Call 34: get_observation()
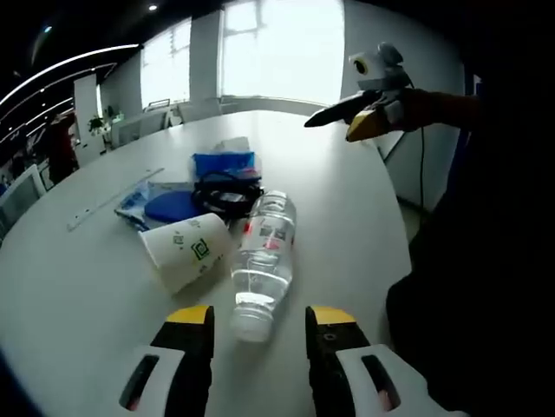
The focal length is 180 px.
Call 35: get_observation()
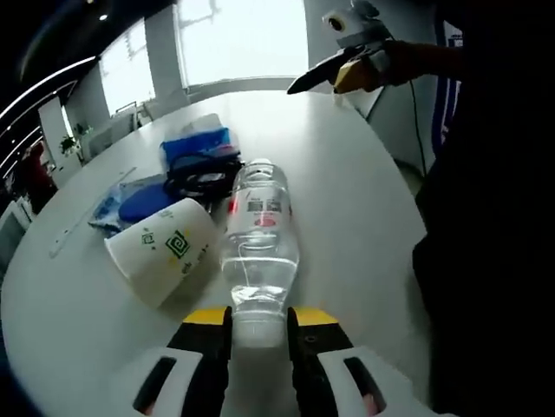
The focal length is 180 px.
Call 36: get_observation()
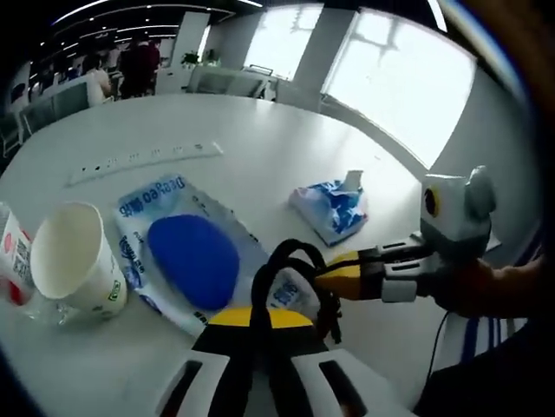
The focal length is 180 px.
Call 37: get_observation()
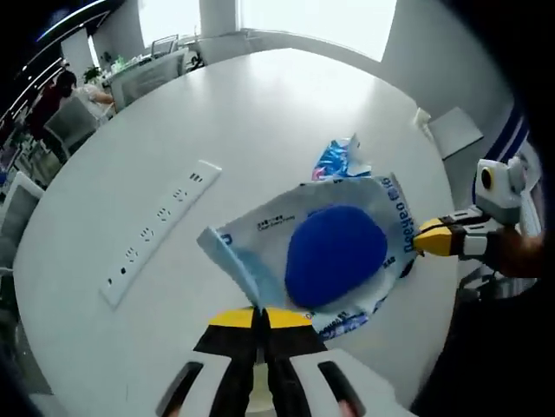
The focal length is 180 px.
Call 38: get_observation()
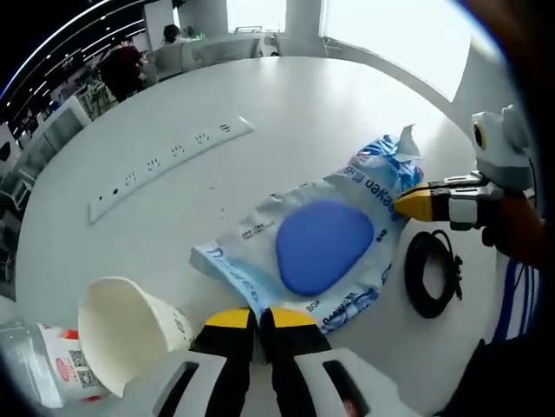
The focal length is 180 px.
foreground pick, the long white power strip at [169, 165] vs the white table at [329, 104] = long white power strip
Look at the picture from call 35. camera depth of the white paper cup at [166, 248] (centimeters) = 12.6
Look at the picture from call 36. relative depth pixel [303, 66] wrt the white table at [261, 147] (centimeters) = 161.9
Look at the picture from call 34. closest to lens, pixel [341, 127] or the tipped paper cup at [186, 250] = tipped paper cup at [186, 250]
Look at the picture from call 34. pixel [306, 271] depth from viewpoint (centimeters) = 22.9
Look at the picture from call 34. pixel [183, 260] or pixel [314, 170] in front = pixel [183, 260]
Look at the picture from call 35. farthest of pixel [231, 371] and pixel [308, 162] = pixel [308, 162]
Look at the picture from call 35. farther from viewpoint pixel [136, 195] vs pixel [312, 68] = pixel [136, 195]
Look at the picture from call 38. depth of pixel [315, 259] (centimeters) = 15.2
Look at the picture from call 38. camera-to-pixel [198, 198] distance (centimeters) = 22.8
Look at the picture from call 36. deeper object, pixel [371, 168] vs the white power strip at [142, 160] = pixel [371, 168]
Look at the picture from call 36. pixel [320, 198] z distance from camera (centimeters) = 27.1
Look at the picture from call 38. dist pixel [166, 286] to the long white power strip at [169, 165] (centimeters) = 19.1
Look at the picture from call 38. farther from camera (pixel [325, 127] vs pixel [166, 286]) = pixel [325, 127]
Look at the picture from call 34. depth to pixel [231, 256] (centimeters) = 24.3
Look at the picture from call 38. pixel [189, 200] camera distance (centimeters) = 22.6
